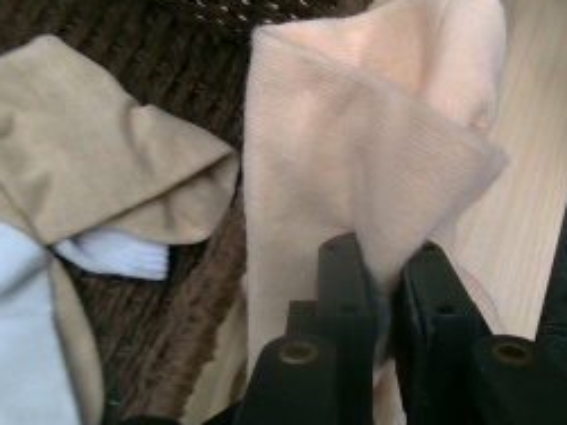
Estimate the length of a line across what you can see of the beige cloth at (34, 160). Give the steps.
Actual span ≈ 7.7 cm
Edge pixels: (9, 225), (77, 55)
Apparent span = sqrt((77 - 9)^2 + (225 - 55)^2) = 183 px
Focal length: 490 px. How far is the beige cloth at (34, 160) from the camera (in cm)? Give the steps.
Distance = focal length * actual span / apparent span = 490 * 7.7 / 183 = 20.6 cm
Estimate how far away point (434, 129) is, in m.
0.090
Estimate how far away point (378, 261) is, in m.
0.101
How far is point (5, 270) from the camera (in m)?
0.195
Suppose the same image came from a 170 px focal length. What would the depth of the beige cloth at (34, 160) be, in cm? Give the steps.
Distance = focal length * actual span / apparent span = 170 * 7.7 / 183 = 7.2 cm
